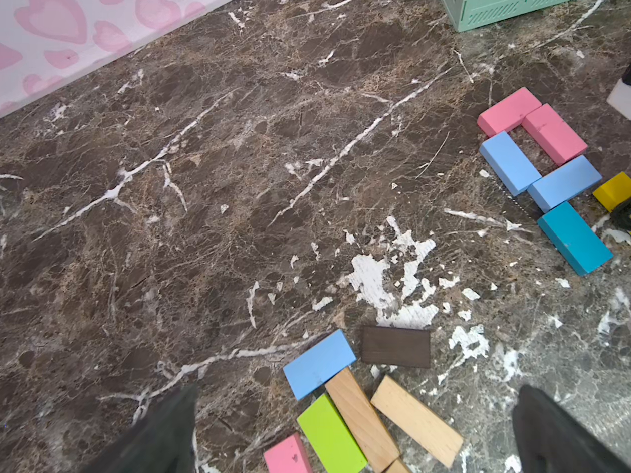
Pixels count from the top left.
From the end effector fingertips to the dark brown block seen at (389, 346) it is 209 mm.
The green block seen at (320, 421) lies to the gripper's left.
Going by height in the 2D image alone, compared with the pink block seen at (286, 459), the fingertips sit higher.
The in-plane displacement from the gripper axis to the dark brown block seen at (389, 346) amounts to 31 mm to the right and 141 mm down.
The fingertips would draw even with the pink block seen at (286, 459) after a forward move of 98 mm.
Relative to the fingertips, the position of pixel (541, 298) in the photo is higher.
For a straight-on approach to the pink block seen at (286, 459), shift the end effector 55 mm to the left and 201 mm down.
